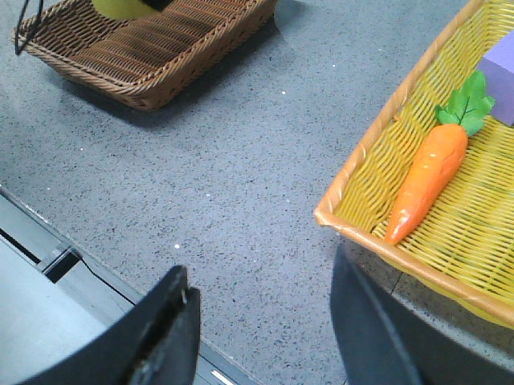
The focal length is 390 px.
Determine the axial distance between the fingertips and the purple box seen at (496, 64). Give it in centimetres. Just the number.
29.8
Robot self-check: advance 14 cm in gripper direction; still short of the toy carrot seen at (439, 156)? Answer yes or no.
yes
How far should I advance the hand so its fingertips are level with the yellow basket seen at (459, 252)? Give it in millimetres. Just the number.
192
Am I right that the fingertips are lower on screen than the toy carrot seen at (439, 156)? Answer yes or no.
yes
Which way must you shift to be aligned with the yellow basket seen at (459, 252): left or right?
right
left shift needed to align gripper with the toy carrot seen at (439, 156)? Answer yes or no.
no
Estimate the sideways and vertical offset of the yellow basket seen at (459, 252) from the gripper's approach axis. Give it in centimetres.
16.5 to the right / 9.8 down
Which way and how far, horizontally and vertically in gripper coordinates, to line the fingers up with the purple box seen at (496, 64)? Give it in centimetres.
22.5 to the right / 4.4 up
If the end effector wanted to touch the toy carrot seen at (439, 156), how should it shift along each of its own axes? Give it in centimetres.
16.0 to the right / 3.0 down / 24.3 forward
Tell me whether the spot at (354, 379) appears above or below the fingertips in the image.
below
